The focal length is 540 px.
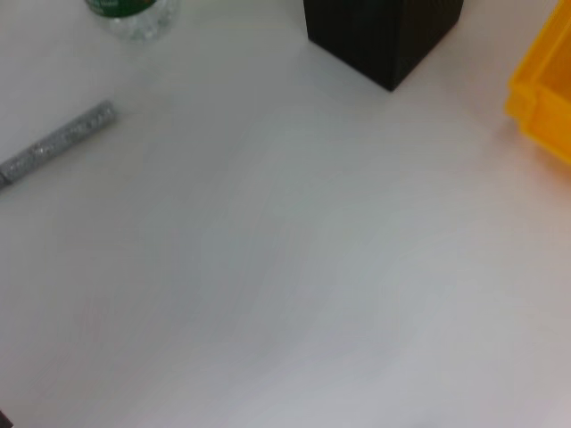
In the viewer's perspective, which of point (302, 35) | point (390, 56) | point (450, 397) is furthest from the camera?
point (302, 35)

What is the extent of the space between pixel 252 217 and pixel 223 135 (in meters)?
0.061

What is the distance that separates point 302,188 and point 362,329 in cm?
9.1

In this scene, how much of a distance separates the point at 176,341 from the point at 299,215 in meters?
0.101

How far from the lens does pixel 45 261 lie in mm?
333

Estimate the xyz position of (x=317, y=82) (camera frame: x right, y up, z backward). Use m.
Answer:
(0.017, 0.087, -0.352)

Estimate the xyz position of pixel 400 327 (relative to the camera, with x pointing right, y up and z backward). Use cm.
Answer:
(5.9, -6.1, -29.3)

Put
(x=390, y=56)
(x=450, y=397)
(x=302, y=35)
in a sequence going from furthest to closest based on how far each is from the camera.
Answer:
(x=302, y=35) > (x=390, y=56) > (x=450, y=397)

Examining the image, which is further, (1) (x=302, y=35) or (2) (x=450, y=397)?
(1) (x=302, y=35)

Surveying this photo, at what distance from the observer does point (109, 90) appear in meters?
0.370

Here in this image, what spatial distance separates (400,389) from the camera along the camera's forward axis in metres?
0.282

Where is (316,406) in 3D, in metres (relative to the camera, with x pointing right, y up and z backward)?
(0.013, -0.100, -0.285)

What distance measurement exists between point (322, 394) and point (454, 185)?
0.461 feet

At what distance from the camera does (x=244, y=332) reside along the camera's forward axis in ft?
0.992

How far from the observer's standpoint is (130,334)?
1.018 ft

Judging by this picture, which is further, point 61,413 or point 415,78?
point 415,78

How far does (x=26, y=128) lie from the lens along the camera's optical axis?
368mm

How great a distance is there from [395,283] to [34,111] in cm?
26.7

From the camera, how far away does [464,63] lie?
0.344 meters

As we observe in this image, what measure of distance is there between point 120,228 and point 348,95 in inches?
6.50

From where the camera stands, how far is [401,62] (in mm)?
321

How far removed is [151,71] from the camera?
371mm

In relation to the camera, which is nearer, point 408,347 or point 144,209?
point 408,347
